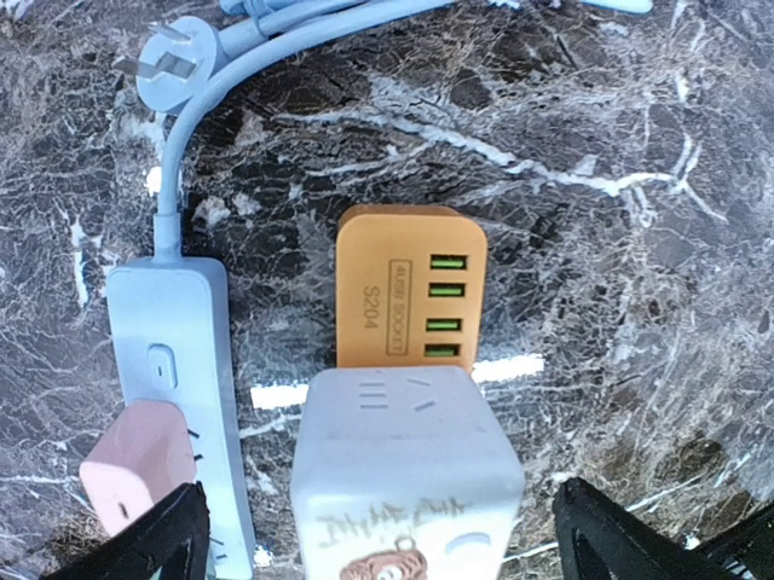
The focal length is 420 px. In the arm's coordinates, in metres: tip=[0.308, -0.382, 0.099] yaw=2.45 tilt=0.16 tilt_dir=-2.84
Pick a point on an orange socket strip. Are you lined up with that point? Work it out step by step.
Orange socket strip: pixel (409, 260)
Where the gripper would land: (386, 511)
Gap right in the picture ≈ 0.013 m
Gap up in the picture ≈ 0.051 m
Picture right, in the arm's axes = (cos(yaw), sin(yaw)) = (cos(2.45), sin(2.45)) = (-0.770, 0.638)
Picture up, in the arm's axes = (-sin(yaw), cos(yaw)) = (-0.638, -0.770)
Move = gap right · picture right + gap up · picture up = 0.013 · (-0.770, 0.638) + 0.051 · (-0.638, -0.770) = (-0.043, -0.031) m
Goal = tip + move = (0.308, -0.382) + (-0.043, -0.031) = (0.265, -0.413) m
Distance to move = √((-0.043)² + (-0.031)²) = 0.053 m
Lined up (within 0.02 m)? 0.053 ≥ 0.02, so no
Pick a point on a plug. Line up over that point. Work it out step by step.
Plug: pixel (406, 477)
Where the gripper would land: (386, 511)
Gap right in the picture ≈ 0.004 m
Gap up in the picture ≈ 0.015 m
Picture right, in the arm's axes = (cos(yaw), sin(yaw)) = (cos(2.45), sin(2.45)) = (-0.770, 0.638)
Picture up, in the arm's axes = (-sin(yaw), cos(yaw)) = (-0.638, -0.770)
Move = gap right · picture right + gap up · picture up = 0.004 · (-0.770, 0.638) + 0.015 · (-0.638, -0.770) = (-0.013, -0.009) m
Goal = tip + move = (0.308, -0.382) + (-0.013, -0.009) = (0.295, -0.391) m
Distance to move = √((-0.013)² + (-0.009)²) = 0.016 m
Lined up to begin with (within 0.02 m)? 0.016 < 0.02, so yes
